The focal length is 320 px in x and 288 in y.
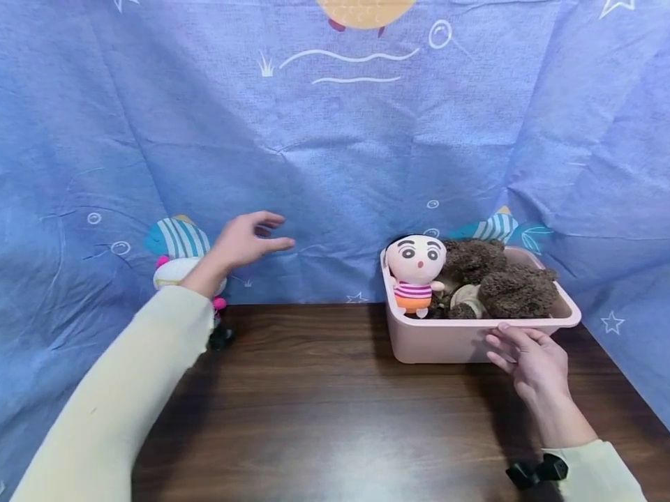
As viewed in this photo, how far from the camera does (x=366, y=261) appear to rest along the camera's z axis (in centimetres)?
69.2

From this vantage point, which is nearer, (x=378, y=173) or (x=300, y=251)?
(x=378, y=173)

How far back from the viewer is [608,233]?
0.49 metres

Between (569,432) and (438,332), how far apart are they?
0.719ft

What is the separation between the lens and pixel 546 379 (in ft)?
1.39

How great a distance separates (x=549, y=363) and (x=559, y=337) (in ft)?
1.11

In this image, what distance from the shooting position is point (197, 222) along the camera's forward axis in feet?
2.01

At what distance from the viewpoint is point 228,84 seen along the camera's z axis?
419 mm

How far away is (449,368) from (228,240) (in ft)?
1.64

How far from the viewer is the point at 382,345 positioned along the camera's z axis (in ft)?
2.23

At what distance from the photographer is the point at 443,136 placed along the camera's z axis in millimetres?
495

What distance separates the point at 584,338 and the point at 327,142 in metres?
0.71

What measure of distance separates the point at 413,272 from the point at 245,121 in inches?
15.54

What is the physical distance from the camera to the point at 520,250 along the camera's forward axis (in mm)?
665

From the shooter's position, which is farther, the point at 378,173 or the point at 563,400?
the point at 378,173

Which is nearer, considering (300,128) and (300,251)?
(300,128)

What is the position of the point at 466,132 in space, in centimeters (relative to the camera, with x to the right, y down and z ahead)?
(20.2, -20.2, 49.5)

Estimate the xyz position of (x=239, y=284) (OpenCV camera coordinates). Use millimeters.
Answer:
(-207, 81, 710)

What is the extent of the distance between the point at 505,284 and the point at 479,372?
24.1 cm

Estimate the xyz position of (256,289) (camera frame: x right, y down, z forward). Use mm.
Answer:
(-174, 96, 727)

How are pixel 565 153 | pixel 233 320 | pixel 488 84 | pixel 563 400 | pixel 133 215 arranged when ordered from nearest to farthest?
1. pixel 563 400
2. pixel 488 84
3. pixel 565 153
4. pixel 133 215
5. pixel 233 320

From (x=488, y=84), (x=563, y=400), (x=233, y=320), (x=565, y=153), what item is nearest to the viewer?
(x=563, y=400)

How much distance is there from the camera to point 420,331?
1.830ft
